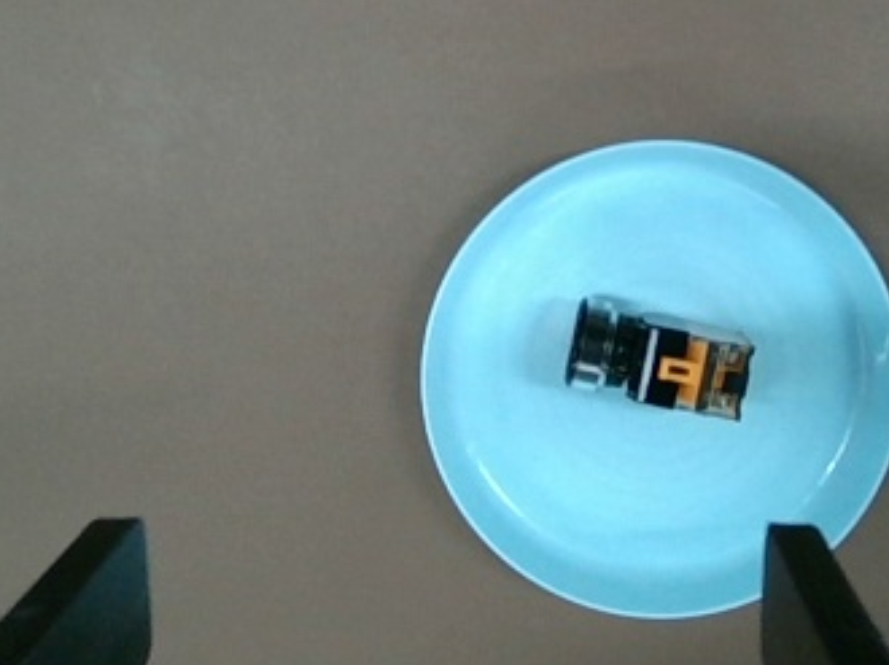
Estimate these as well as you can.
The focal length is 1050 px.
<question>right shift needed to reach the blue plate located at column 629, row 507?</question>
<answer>Yep.</answer>
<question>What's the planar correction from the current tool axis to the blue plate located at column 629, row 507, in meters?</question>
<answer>0.053 right / 0.089 down</answer>
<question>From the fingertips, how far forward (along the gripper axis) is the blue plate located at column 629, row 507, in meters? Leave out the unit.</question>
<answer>0.247</answer>
